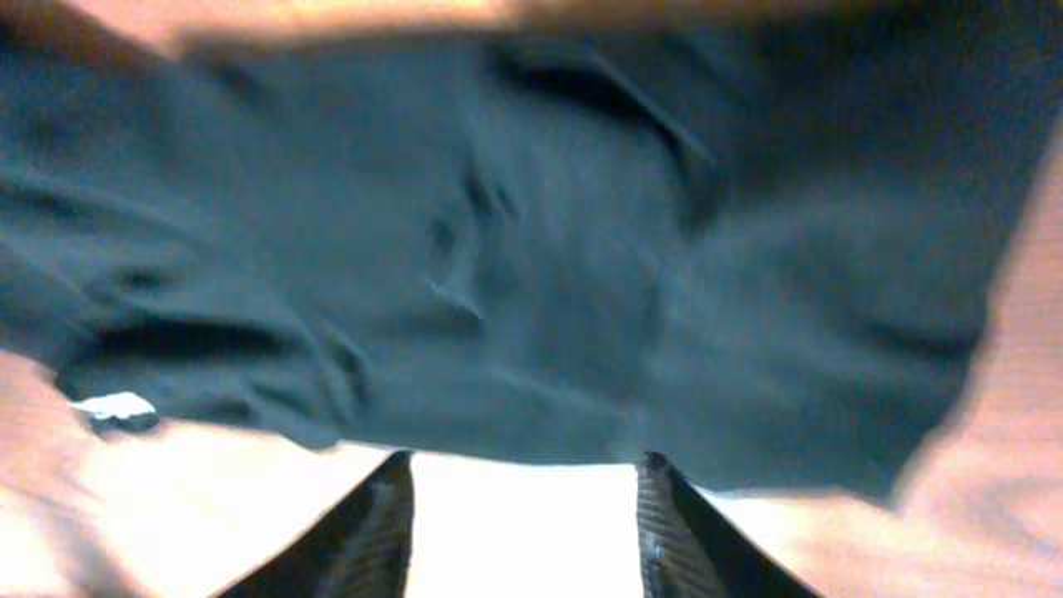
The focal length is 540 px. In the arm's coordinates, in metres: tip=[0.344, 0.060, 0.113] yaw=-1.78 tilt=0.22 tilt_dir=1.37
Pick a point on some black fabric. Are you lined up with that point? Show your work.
Black fabric: pixel (570, 248)
Going straight down, the gripper lands at: (599, 256)
Gap right in the image: about -0.012 m
Gap up in the image: about 0.002 m
Image right, in the arm's axes = (cos(yaw), sin(yaw)) = (cos(-1.78), sin(-1.78)) = (-0.208, -0.978)
Image up, in the arm's axes = (-sin(yaw), cos(yaw)) = (0.978, -0.208)
Move = gap right * image right + gap up * image up = -0.012 * (-0.208, -0.978) + 0.002 * (0.978, -0.208) = (0.004, 0.011) m
Goal = tip + move = (0.344, 0.060) + (0.004, 0.011) = (0.348, 0.071) m
Length of the move = sqrt(0.004^2 + 0.011^2) = 0.012 m
Lined up (within 0.02 m)? 0.012 < 0.02, so yes
